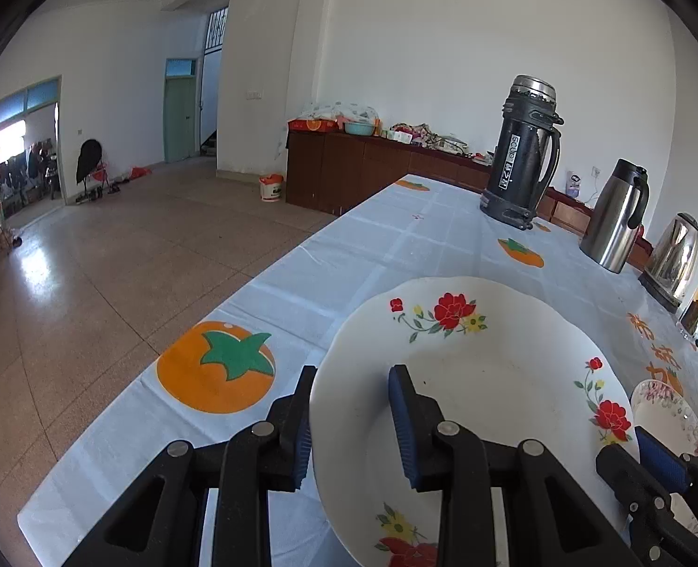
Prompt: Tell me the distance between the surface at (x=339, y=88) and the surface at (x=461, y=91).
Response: Approx. 1.18 m

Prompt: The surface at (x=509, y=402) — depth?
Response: Approx. 0.13 m

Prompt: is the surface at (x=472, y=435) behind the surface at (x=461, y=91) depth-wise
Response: No

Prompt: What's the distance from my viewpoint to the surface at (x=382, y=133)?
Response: Approx. 2.36 m

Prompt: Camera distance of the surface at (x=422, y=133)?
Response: Approx. 2.22 m

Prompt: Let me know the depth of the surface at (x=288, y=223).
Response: Approx. 2.39 m

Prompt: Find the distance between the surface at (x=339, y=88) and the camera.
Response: Approx. 2.41 m

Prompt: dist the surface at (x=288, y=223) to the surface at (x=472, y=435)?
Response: Approx. 2.44 m

